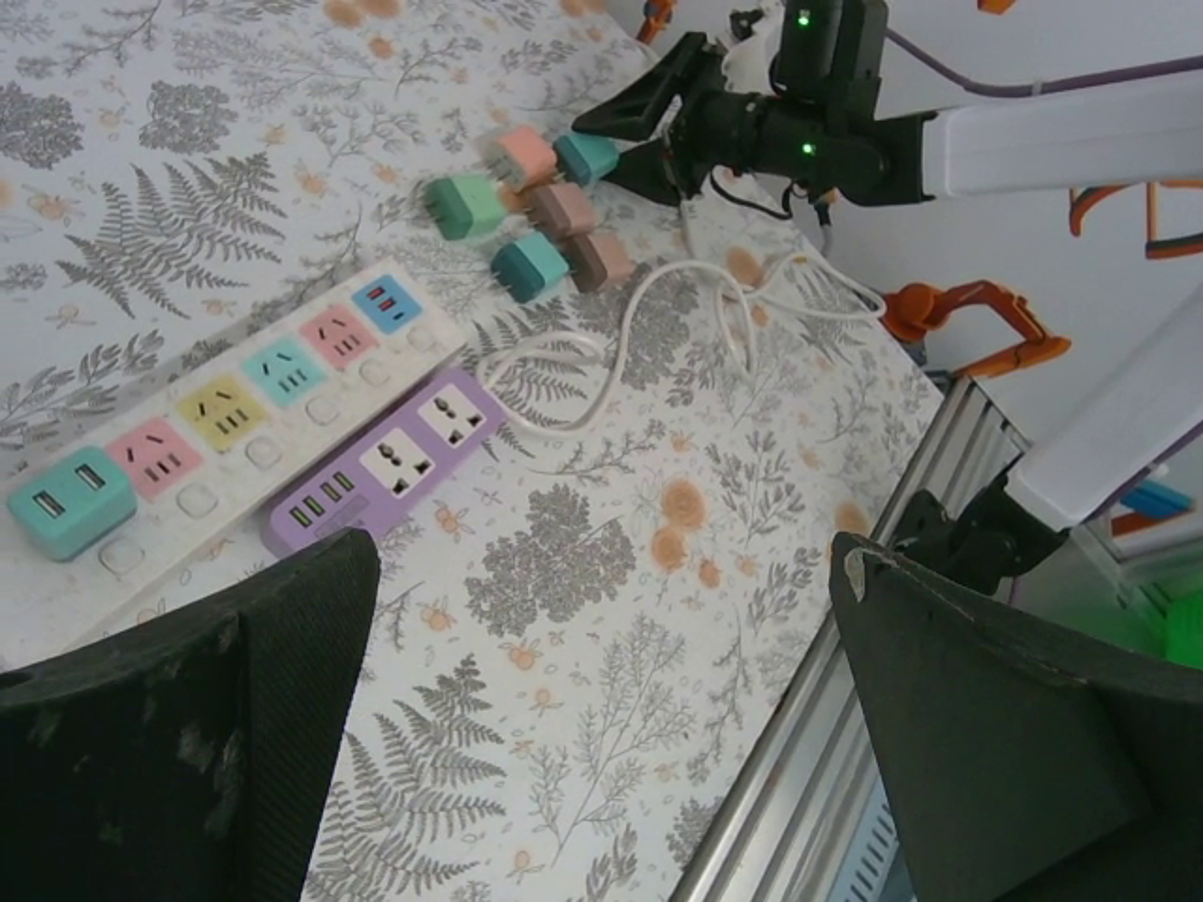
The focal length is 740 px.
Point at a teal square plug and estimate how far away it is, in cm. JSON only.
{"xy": [81, 498], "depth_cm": 30.6}
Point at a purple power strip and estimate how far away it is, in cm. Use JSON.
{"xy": [369, 487], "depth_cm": 41.7}
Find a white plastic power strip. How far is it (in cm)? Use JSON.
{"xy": [57, 606], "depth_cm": 32.5}
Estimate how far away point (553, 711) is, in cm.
45.0
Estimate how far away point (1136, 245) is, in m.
0.684
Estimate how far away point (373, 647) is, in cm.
41.4
